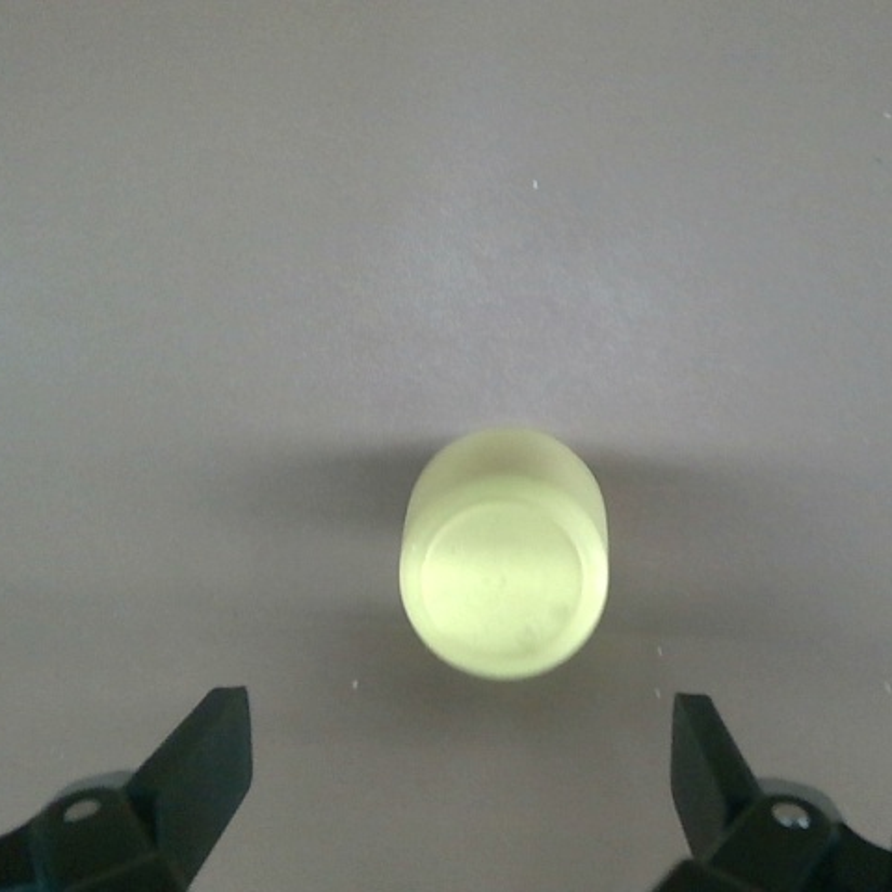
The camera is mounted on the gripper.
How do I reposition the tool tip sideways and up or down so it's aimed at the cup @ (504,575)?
About 8 millimetres right and 23 millimetres up.
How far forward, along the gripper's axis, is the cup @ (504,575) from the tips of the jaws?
Still 28 millimetres.
